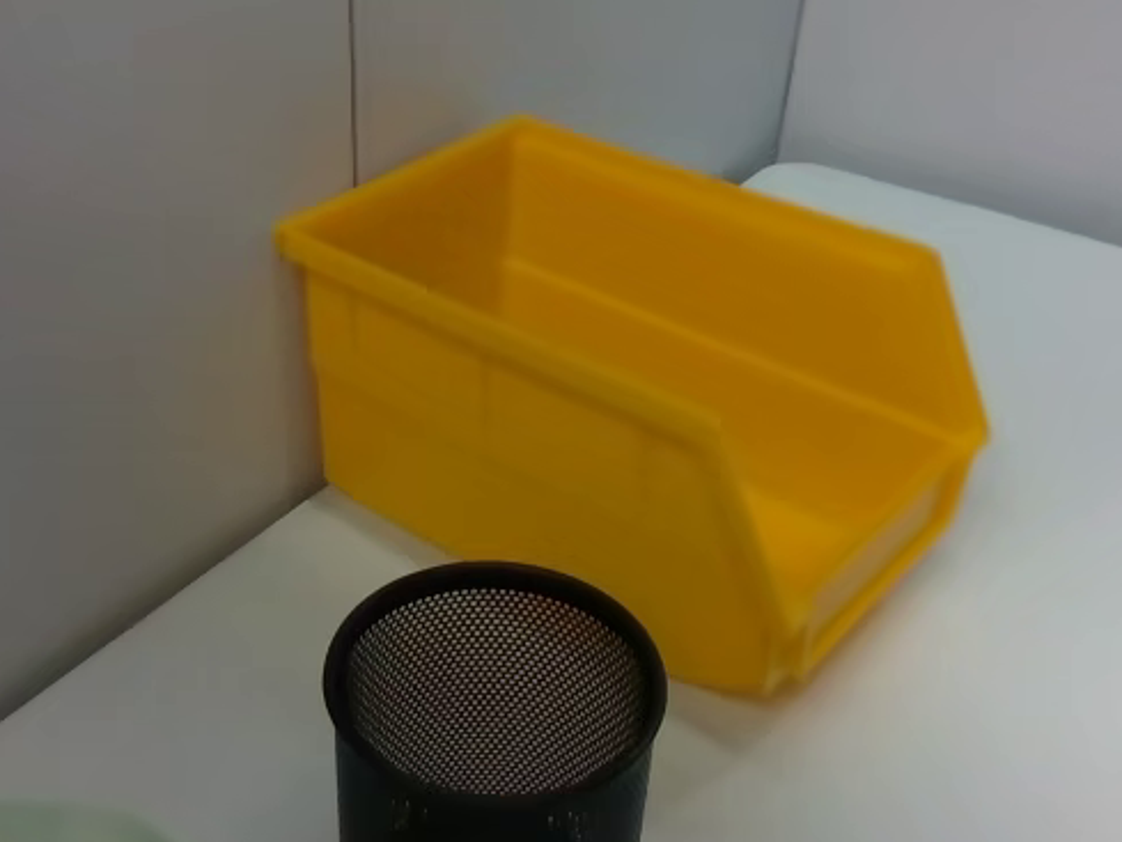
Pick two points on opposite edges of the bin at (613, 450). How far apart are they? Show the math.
Actual size ≈ 24.4 cm
Opposite edges: (303, 302), (956, 513)
Size in the image = √((956 − 303)² + (513 − 302)²) = 686 px
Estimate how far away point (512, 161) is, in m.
0.57
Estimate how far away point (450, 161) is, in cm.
54.5
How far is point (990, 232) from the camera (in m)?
0.75
